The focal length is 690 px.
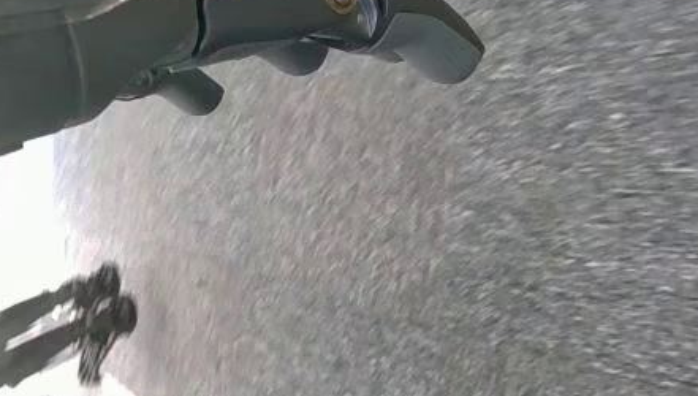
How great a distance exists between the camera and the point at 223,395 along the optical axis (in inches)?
40.61

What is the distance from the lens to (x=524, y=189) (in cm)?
64.3

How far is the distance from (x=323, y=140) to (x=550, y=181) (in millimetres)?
322

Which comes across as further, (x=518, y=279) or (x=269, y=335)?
(x=269, y=335)

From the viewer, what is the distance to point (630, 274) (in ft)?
1.863

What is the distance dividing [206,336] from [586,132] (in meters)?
0.695

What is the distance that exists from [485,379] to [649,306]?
0.599ft

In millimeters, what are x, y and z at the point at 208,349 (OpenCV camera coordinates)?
(-225, 240, 1065)

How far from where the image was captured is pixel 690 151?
536mm

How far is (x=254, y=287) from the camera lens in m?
0.976

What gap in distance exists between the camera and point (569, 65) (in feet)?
2.011

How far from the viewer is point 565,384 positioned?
0.608 meters

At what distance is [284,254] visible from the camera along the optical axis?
3.025ft

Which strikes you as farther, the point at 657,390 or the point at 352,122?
the point at 352,122

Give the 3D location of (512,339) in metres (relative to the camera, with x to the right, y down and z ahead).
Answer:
(0.153, 0.134, 0.651)

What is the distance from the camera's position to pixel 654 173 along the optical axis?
55.6 centimetres

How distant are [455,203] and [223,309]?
476 mm

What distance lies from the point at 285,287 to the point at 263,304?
0.199 ft

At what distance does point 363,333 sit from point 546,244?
26.6 centimetres

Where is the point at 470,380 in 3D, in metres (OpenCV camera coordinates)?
(0.121, 0.184, 0.686)

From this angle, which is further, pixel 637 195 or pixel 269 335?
pixel 269 335
